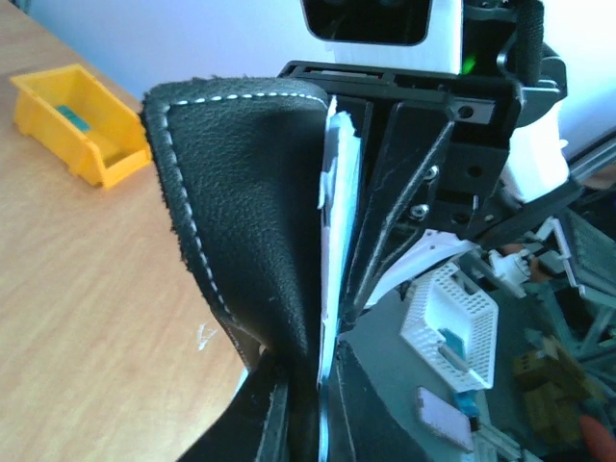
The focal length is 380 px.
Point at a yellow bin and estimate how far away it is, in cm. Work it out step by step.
Location: (75, 113)
Endpoints: (54, 151), (106, 89)
Size in the image = √((106 − 54)² + (151 − 89)²) = 81 px
Actual size ≈ 13.1 cm
Depth = focal length × actual size / size in the image = 380 × 13.1 / 81 = 61.5 cm
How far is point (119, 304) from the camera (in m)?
0.501
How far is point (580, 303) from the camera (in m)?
3.466
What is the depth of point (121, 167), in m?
0.580
